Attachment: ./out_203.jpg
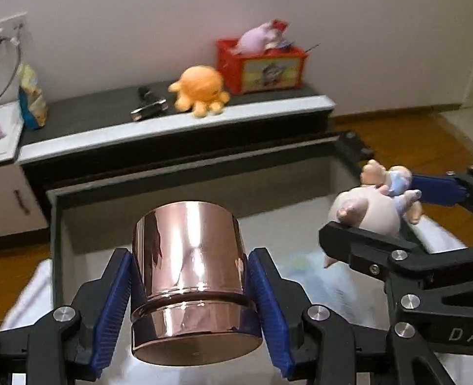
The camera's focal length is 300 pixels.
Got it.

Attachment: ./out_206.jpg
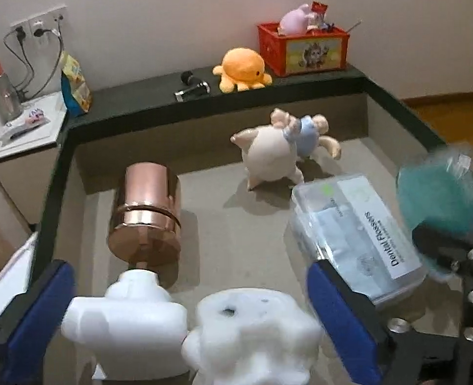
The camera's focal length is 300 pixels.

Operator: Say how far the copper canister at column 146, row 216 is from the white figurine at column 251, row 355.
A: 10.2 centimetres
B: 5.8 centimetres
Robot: A
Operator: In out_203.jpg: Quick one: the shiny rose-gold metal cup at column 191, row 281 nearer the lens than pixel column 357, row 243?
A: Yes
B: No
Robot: A
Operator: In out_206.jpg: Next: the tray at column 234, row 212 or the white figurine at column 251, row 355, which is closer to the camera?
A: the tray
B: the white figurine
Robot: B
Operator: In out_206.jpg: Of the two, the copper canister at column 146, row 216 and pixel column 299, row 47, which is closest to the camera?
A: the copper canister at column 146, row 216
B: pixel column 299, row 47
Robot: A
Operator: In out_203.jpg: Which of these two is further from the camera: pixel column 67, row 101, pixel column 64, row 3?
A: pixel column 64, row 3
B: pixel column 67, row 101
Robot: B
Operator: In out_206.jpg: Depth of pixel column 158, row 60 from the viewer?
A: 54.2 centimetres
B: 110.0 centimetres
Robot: B
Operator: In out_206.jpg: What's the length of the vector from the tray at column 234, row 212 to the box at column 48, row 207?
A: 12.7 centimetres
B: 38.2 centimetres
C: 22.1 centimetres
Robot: A
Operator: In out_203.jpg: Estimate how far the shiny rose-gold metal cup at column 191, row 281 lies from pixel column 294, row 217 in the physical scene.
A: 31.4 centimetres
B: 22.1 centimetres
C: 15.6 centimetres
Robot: B
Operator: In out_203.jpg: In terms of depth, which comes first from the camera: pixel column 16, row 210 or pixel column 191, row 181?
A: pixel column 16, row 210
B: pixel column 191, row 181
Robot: B
